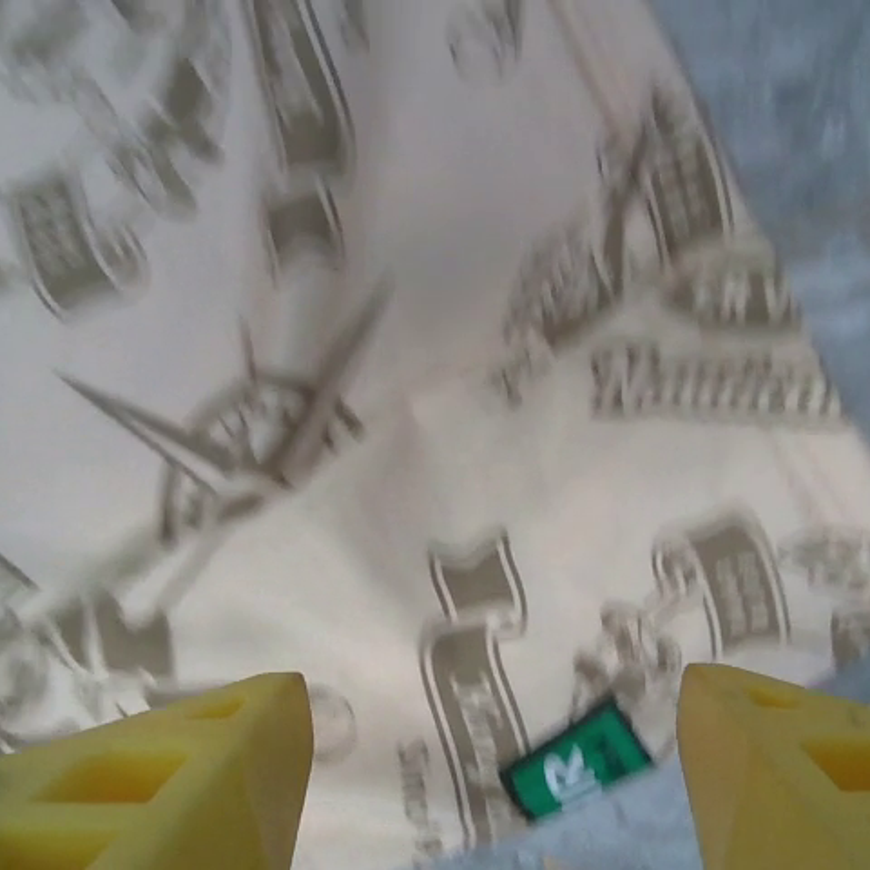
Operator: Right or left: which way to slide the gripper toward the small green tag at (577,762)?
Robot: right
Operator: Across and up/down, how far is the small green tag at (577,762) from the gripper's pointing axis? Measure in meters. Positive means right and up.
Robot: 0.022, -0.080
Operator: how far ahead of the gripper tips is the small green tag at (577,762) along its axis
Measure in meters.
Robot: 0.058
